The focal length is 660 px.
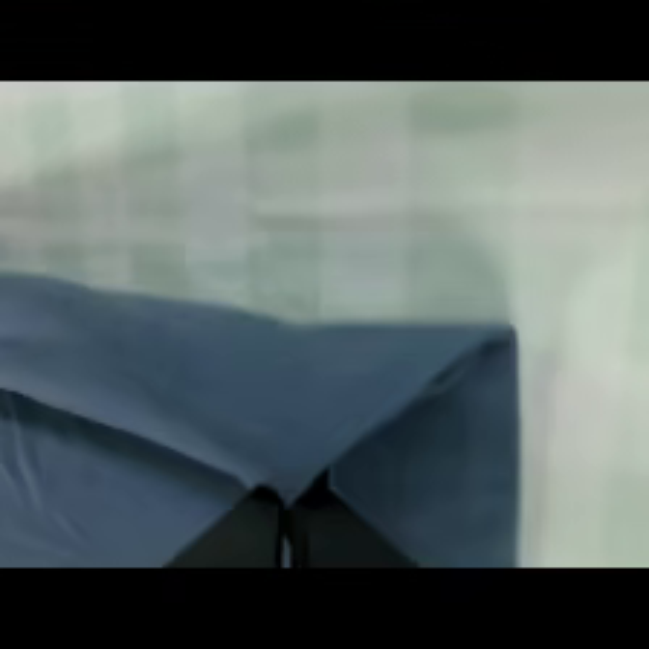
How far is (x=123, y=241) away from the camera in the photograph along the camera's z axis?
13.68 inches

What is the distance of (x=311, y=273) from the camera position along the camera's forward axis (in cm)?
28.3

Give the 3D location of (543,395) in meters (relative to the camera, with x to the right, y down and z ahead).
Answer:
(0.092, 0.012, 0.233)

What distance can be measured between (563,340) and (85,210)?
0.254 meters

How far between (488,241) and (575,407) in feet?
0.209

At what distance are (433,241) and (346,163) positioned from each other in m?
0.047

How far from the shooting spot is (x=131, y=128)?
32.2 centimetres

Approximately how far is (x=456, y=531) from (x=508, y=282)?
0.099 m

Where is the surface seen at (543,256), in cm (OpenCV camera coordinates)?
(8.7, -3.5, 22.0)

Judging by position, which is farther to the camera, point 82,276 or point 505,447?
point 82,276

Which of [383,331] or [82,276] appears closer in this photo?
[383,331]

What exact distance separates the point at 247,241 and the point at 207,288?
1.36 inches

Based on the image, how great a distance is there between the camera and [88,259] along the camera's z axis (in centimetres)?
36.9

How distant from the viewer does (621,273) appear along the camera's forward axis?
8.15 inches

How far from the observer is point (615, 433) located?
0.220 m

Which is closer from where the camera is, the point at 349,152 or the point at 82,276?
the point at 349,152

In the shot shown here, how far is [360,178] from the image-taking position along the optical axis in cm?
25.4

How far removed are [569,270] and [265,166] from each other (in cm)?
13.0

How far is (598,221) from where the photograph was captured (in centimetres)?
20.7

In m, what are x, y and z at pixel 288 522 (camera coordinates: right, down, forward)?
(0.002, 0.045, 0.182)

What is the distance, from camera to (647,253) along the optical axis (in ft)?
0.661
